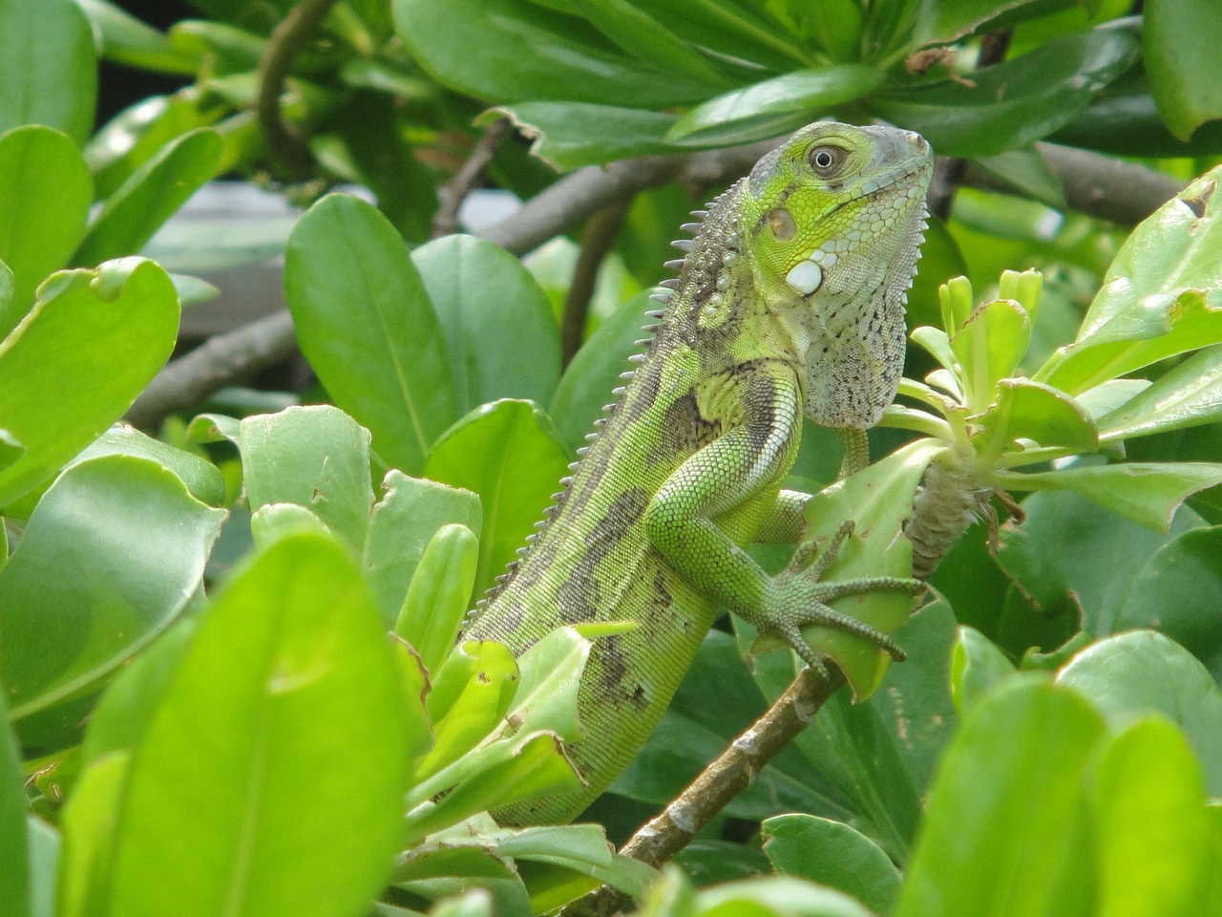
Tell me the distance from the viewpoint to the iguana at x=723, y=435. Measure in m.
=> approximately 0.575m
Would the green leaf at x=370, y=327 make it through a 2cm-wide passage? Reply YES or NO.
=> NO
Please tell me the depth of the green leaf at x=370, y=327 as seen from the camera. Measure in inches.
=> approximately 21.5in
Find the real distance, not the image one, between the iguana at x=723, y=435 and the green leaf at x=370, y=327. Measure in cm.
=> approximately 11.7cm
